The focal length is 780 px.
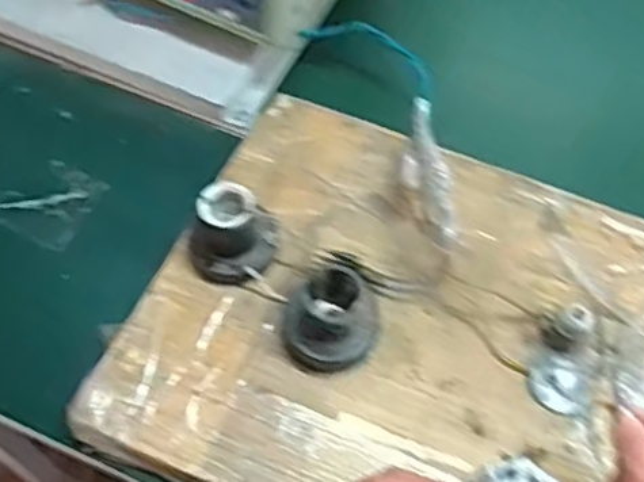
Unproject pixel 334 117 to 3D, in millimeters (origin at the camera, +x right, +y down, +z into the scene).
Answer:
(9, -92, 576)

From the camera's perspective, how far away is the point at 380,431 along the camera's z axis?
457 millimetres

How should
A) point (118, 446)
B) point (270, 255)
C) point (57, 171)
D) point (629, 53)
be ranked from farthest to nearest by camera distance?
point (629, 53), point (57, 171), point (270, 255), point (118, 446)

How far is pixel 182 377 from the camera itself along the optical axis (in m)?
0.469

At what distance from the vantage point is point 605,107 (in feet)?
4.164

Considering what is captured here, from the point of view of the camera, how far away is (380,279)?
19.37 inches

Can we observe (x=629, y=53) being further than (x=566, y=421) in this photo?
Yes

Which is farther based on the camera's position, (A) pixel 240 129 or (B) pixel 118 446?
(A) pixel 240 129

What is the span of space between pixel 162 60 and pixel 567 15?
90.9 cm

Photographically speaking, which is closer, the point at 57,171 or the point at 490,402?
the point at 490,402

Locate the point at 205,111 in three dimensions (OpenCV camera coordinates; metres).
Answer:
(-0.086, -0.096, 0.580)

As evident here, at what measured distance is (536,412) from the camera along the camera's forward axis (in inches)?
18.11

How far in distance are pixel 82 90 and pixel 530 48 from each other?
0.923 metres

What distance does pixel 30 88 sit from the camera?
59.8 cm

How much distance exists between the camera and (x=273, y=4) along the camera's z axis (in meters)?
0.541

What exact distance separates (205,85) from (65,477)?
30.92 inches

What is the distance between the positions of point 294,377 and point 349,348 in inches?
1.47

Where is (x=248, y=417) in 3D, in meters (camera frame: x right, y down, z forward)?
(-0.043, 0.104, 0.456)

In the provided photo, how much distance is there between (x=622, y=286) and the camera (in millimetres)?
503

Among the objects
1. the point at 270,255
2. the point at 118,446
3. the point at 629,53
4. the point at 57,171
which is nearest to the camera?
the point at 118,446

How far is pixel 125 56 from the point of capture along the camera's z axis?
23.48 inches

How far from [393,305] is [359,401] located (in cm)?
6.4
